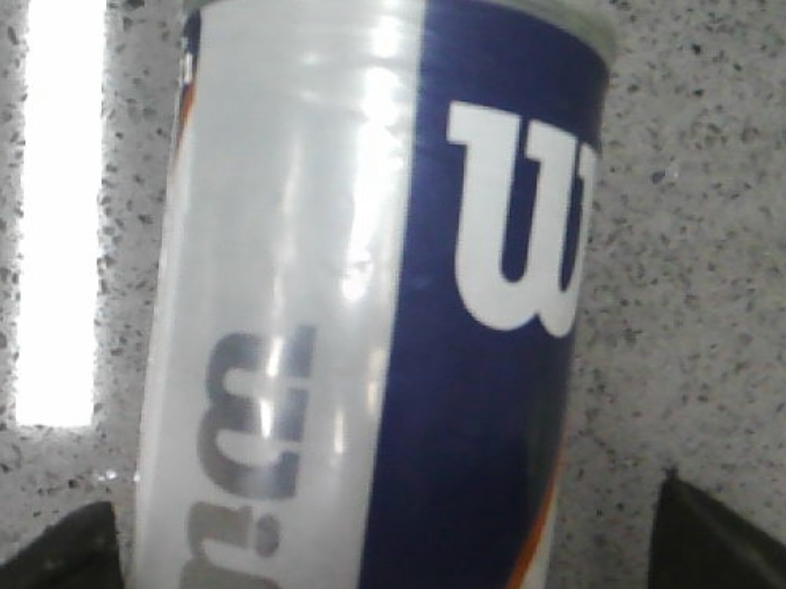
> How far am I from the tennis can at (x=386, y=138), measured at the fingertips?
I'd put it at 6.3 centimeters.
